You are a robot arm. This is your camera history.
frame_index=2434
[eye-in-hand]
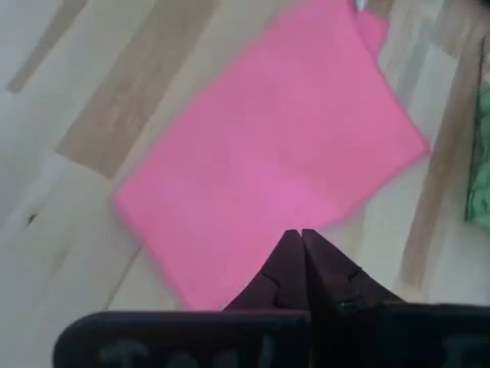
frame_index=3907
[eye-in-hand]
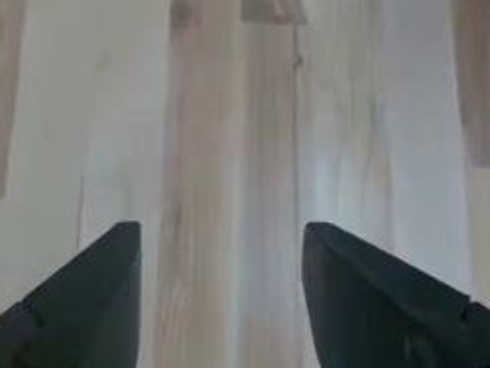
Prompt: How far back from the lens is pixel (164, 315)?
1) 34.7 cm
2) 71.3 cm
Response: 1

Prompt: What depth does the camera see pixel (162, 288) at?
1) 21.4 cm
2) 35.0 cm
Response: 2

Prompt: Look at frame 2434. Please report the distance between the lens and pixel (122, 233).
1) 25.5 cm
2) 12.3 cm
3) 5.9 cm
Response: 1

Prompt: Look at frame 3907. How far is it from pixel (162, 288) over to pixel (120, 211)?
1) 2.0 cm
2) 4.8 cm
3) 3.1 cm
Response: 2

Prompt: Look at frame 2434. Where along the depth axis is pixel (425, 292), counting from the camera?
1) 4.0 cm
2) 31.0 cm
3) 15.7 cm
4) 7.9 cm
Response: 2

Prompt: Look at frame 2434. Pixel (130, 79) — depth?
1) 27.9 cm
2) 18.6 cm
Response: 1

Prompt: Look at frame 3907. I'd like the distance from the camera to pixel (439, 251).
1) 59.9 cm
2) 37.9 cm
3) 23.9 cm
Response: 2

